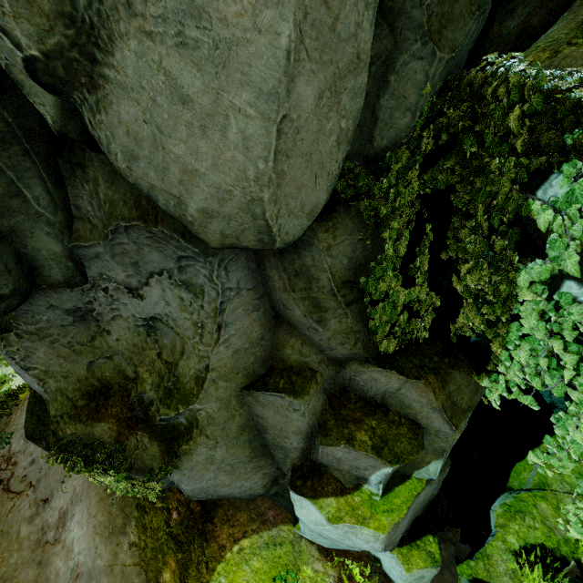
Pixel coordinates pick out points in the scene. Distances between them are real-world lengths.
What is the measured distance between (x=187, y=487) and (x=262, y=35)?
6.96 m

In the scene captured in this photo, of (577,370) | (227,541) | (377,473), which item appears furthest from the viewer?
(227,541)

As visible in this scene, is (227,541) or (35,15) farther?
(227,541)

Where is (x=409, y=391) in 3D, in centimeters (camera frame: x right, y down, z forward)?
(197, 167, 487)

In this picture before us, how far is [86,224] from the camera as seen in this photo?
3965 millimetres

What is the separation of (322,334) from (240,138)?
10.0ft

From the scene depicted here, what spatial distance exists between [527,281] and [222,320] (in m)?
4.17

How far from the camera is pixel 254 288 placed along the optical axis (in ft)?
15.6

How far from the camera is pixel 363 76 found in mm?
2693

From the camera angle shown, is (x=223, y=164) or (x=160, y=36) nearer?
(x=160, y=36)

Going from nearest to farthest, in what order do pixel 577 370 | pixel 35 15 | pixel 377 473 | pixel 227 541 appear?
pixel 35 15 < pixel 577 370 < pixel 377 473 < pixel 227 541

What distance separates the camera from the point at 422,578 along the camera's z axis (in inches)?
229

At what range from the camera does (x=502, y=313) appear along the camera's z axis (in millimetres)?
4059

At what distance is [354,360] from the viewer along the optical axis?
16.4ft

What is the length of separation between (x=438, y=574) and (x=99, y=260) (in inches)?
366

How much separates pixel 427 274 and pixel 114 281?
5305mm

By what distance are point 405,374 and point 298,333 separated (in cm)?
189

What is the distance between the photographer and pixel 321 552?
6.35m

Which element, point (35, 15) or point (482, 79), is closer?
point (35, 15)

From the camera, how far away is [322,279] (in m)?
4.34

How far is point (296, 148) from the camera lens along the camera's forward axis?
279 cm

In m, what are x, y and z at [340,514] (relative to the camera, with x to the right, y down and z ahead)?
(0.84, 3.84, 5.02)

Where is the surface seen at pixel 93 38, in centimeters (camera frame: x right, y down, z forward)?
(-154, -197, 227)
